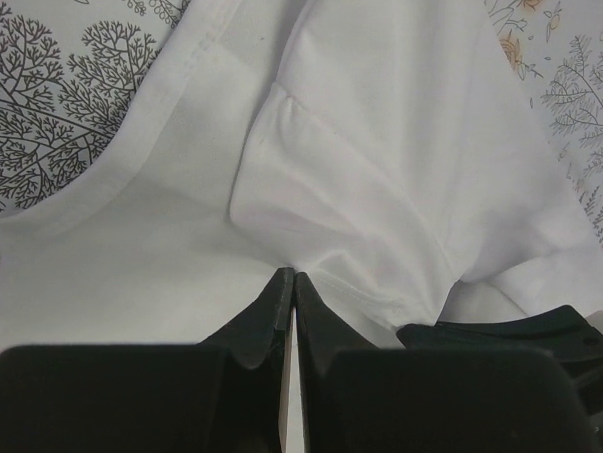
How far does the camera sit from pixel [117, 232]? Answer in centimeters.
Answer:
17
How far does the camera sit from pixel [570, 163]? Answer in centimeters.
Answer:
31
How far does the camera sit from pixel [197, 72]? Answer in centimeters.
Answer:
15
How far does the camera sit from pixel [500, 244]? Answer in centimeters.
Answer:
32
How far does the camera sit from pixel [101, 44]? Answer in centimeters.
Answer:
13
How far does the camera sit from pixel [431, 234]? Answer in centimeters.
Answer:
24
